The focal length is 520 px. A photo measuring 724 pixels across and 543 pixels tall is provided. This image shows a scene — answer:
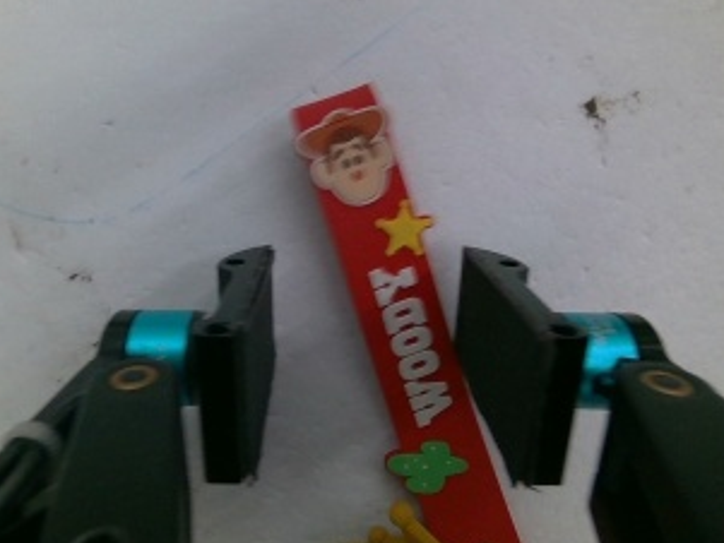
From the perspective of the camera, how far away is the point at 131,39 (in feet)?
0.35

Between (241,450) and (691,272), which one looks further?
(691,272)

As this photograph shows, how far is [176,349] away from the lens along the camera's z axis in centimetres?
7.3

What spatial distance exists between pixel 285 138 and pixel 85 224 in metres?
0.05

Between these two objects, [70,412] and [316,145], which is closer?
[70,412]

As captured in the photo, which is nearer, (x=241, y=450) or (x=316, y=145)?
(x=241, y=450)

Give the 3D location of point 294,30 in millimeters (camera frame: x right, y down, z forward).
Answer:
(-14, -52, 110)

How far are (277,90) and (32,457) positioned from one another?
0.268ft

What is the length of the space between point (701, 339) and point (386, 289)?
7.0cm

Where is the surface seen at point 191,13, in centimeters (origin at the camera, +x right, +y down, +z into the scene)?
(-3.6, -5.5, 10.8)

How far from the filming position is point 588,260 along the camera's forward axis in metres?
0.11

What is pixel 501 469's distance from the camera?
0.365 ft

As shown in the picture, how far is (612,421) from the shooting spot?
7.2 cm

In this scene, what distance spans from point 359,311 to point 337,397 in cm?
2.1

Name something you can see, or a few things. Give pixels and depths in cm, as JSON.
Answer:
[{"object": "red strap keychain", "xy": [402, 337], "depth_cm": 10.2}]

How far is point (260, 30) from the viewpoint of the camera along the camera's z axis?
0.357ft

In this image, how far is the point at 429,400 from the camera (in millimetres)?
104

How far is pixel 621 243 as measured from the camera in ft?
0.38
